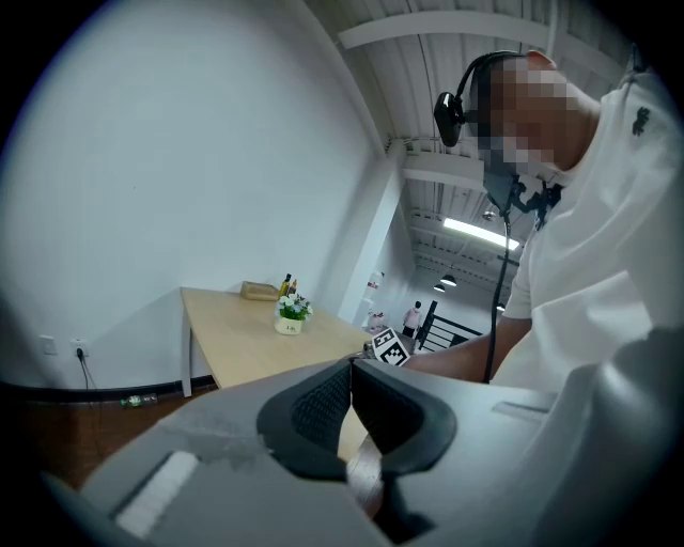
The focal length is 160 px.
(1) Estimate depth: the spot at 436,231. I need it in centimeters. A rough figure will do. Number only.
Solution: 322
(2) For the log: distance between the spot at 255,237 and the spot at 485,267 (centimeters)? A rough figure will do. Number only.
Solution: 503
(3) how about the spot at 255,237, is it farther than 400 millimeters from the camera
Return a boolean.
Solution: true
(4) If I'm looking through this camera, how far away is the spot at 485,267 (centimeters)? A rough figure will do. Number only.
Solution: 352
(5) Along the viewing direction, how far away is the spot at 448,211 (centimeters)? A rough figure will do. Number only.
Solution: 270
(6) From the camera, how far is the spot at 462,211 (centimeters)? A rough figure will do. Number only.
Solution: 249
